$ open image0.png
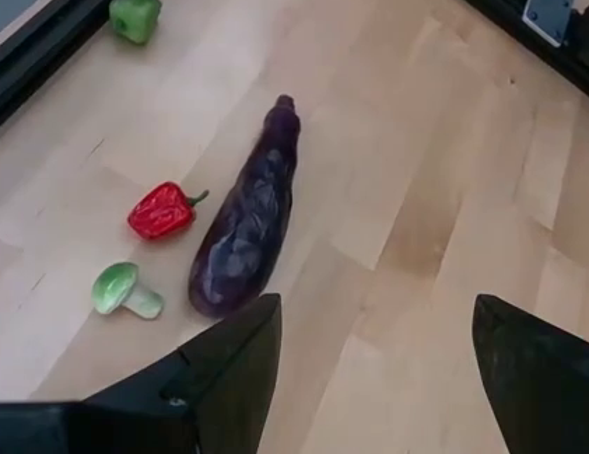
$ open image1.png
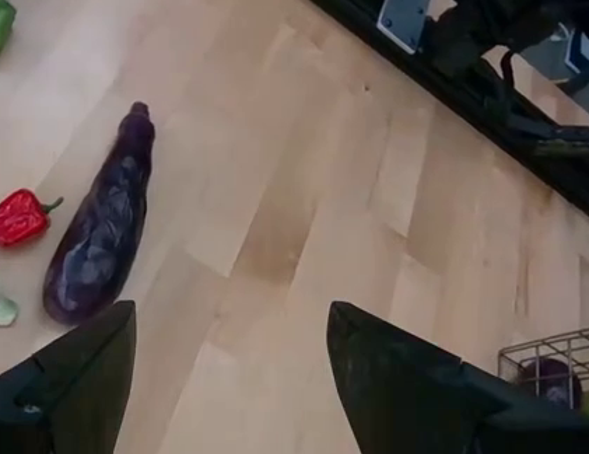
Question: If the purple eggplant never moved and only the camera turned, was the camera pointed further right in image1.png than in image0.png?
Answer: yes

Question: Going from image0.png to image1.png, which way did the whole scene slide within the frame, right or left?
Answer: left

